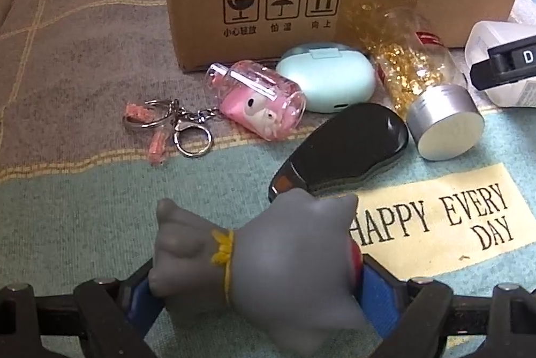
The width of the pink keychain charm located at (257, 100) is 3.3 centimetres.
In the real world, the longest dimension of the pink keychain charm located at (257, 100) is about 5.7 centimetres.
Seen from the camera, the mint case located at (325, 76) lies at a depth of 21.6 centimetres.
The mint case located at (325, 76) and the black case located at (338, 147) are 4.5 centimetres apart.
